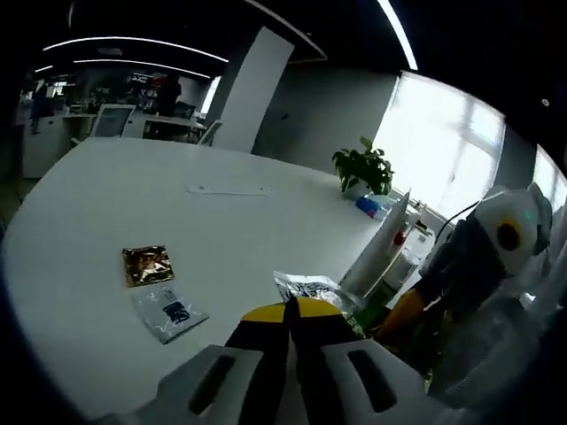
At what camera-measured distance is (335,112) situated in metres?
2.59

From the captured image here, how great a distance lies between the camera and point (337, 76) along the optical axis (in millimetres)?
2506

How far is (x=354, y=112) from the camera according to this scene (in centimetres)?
239.7

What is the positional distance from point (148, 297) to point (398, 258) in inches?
10.81

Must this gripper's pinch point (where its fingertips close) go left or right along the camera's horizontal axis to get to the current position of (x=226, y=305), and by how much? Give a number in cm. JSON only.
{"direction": "left", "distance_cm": 6.5}

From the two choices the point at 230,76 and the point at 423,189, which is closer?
the point at 423,189

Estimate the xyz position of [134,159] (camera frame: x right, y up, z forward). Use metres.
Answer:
(-0.470, 0.162, 0.417)

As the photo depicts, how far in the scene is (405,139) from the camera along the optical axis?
6.575 feet

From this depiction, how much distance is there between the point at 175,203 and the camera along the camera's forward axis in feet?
1.06

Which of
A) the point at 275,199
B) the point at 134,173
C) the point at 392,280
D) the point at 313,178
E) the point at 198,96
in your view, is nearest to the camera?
the point at 392,280

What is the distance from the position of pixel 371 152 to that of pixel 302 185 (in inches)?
19.61

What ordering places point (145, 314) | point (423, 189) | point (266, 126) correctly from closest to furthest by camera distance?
point (145, 314) → point (423, 189) → point (266, 126)

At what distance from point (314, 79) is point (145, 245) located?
143.96 inches

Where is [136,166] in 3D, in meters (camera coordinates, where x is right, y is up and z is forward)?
(-0.416, 0.126, 0.384)

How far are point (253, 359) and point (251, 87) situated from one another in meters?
3.06

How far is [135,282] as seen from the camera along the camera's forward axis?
146 millimetres

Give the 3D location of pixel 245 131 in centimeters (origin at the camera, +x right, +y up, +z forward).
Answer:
(-65.3, 128.5, 273.5)

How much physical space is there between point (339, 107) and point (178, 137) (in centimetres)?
272.1

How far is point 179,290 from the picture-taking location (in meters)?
0.17

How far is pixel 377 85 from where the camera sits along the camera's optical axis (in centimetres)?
210.3

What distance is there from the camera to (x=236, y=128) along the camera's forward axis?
261.5 centimetres

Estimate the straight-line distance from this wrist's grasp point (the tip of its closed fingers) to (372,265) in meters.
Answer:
0.11

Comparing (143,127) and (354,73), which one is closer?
(143,127)

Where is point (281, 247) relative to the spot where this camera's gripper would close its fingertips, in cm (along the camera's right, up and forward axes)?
(-0.8, -1.2, 20.7)

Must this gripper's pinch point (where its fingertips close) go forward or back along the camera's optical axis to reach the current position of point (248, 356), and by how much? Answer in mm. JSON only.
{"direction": "back", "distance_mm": 73}

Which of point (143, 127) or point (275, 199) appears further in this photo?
point (143, 127)

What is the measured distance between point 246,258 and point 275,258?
0.165 ft
